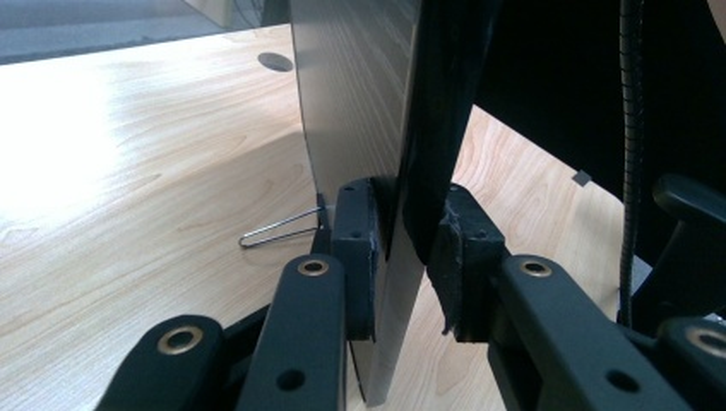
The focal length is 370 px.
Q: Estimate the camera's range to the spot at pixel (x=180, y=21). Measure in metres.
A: about 1.749 meters
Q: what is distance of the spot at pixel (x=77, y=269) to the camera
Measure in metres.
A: about 0.240 meters
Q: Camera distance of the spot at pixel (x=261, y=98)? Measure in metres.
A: about 0.439 meters
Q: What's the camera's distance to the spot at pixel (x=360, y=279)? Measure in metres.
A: about 0.081 meters
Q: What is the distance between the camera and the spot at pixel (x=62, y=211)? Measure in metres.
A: about 0.263 meters
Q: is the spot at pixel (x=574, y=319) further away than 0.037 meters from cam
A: yes
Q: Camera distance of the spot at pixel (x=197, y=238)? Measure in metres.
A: about 0.284 meters
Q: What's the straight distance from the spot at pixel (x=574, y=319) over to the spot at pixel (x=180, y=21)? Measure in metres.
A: about 2.108 meters
